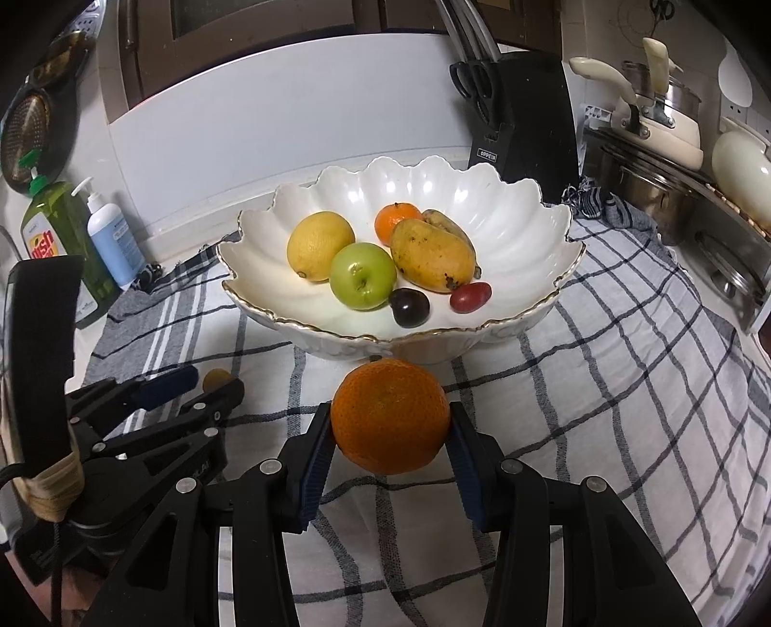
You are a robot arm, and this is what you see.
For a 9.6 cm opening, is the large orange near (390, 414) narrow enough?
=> yes
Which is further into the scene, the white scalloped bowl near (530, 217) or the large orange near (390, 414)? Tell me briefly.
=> The white scalloped bowl is further away.
